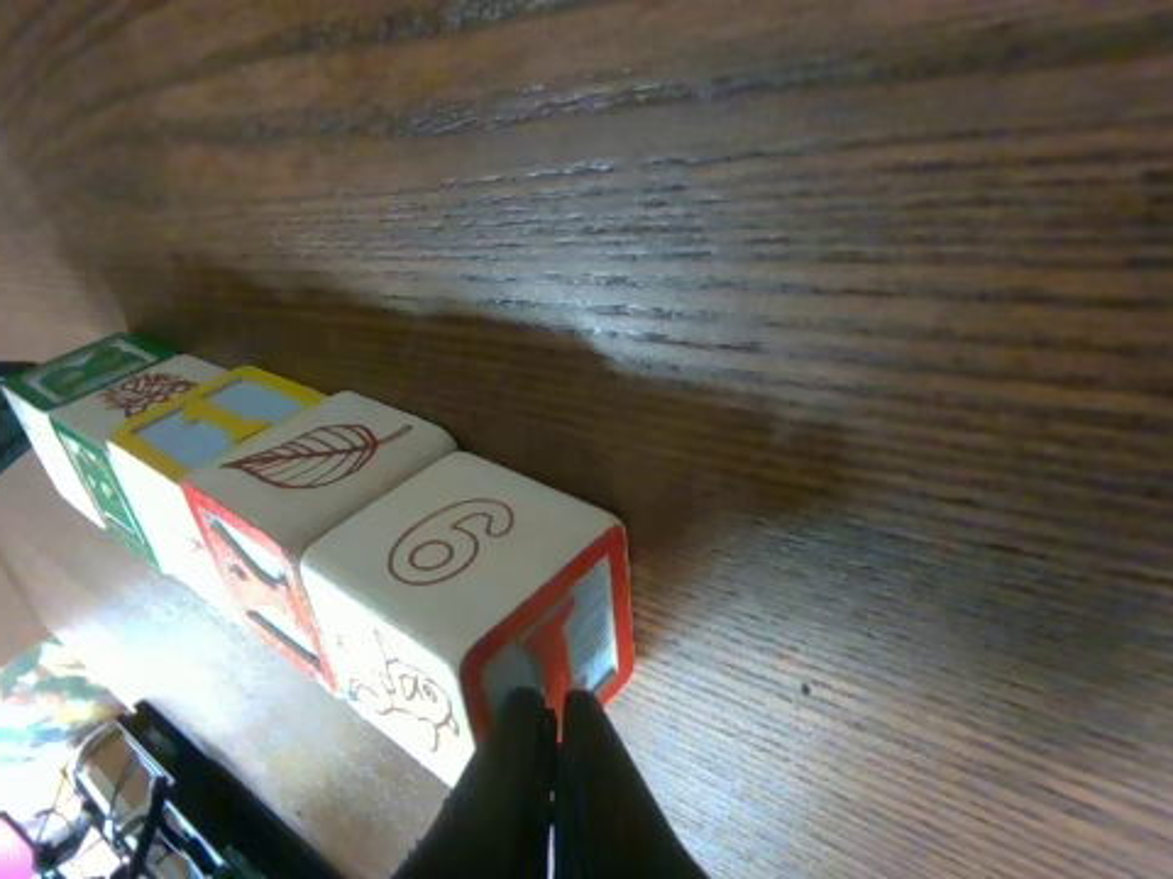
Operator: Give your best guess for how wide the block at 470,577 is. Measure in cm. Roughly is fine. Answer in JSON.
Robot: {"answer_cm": 4}
